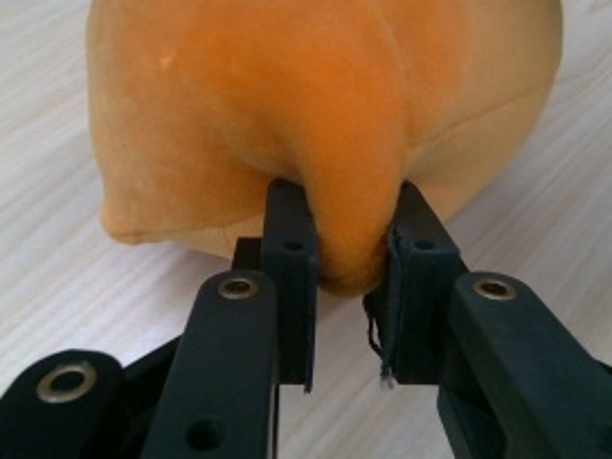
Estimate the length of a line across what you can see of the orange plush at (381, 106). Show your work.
Actual span ≈ 9.2 cm
Opposite edges: (91, 106), (541, 106)
Span in pixels = 541 - 91 = 450 px
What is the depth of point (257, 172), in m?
0.093
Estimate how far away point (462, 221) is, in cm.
18.1
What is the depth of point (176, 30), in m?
0.077
